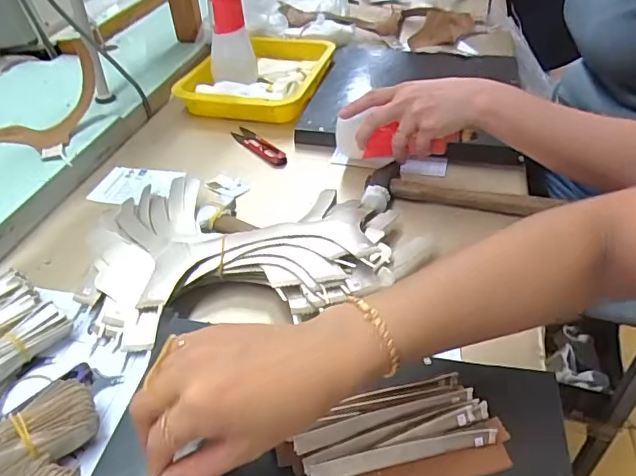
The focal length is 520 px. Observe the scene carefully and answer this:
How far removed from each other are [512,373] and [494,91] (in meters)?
0.31

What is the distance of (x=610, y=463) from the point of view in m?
1.07

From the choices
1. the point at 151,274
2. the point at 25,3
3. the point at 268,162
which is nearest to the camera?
the point at 151,274

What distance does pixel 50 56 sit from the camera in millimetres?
908

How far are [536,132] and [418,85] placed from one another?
0.13 m

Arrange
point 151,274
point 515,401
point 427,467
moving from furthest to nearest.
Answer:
point 151,274
point 515,401
point 427,467

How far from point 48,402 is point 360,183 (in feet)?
1.34

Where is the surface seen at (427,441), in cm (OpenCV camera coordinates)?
(7.0, 13.1, 33.2)

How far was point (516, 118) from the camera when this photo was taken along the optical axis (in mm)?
548

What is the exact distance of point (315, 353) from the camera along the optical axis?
0.942 ft

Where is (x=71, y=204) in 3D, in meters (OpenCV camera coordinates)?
(-0.285, -0.039, 0.601)

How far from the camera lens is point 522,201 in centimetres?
56.4

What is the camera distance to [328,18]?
912 mm

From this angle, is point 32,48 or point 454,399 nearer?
point 454,399

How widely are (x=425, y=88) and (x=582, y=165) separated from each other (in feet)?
0.63

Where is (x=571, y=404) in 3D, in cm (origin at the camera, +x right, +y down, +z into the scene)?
(46.8, 30.6, 95.6)

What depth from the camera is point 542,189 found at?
0.74 metres

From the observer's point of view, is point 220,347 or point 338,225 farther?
point 338,225

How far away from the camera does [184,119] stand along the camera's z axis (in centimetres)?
75.9

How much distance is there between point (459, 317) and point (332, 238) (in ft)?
0.58

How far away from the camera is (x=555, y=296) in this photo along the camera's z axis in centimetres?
33.4

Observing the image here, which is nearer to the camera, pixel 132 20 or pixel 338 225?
pixel 338 225

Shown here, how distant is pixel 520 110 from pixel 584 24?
0.598 feet
